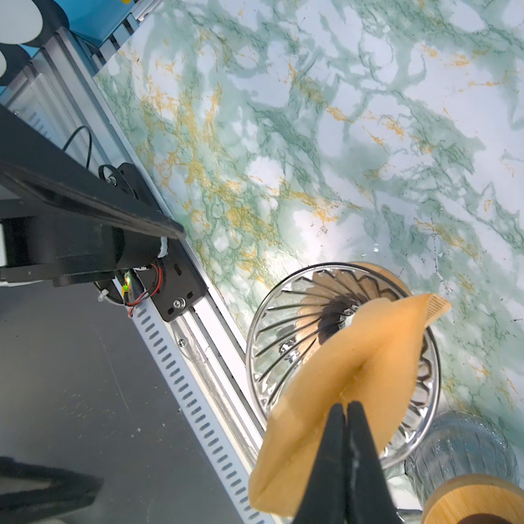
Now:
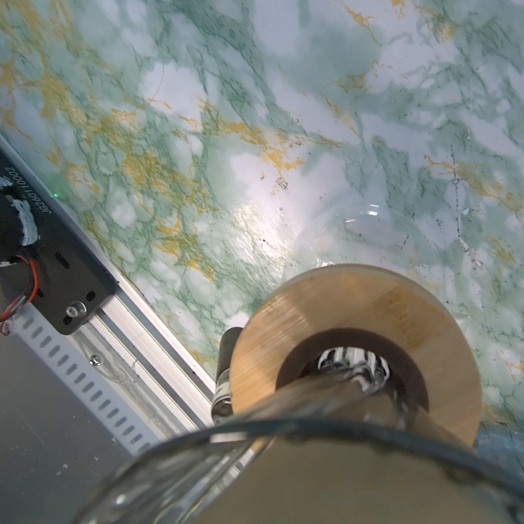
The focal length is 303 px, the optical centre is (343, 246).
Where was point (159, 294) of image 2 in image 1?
[234, 298]
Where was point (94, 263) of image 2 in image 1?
[196, 273]
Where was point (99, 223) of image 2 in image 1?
[204, 248]
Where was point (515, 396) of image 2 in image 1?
[480, 395]
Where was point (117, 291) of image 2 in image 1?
[206, 294]
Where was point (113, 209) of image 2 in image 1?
[215, 239]
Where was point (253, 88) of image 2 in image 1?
[312, 173]
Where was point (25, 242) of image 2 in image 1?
[159, 255]
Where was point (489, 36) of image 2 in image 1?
[452, 153]
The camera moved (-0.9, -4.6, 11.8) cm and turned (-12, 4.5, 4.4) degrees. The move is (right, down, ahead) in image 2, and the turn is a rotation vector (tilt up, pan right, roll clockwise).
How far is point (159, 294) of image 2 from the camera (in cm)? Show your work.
In image 1: (234, 298)
Lens distortion: small
With the camera's turn undone = (234, 298) rotated by (12, -4.5, -4.4) degrees = (210, 244)
Parallax in x = 210 - 159 = 51 px
Pixels from centre = 210 - 343 = -133 px
Depth = (focal length × move right - pixels from centre × move ahead) / parallax = (303 × (-0.9) - (-133) × 11.8) / 51 = (-272.7 - (-1569.4)) / 51 = 1296.7 / 51 = 25.4 cm
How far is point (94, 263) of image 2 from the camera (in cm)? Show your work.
In image 1: (196, 273)
Lens distortion: small
With the camera's turn undone = (196, 273) rotated by (12, -4.5, -4.4) degrees = (166, 222)
Parallax in x = 166 - 94 = 72 px
Pixels from centre = 166 - 343 = -177 px
Depth = (focal length × move right - pixels from centre × move ahead) / parallax = (303 × (-0.9) - (-177) × 11.8) / 72 = (-272.7 - (-2088.6)) / 72 = 1815.9 / 72 = 25.2 cm
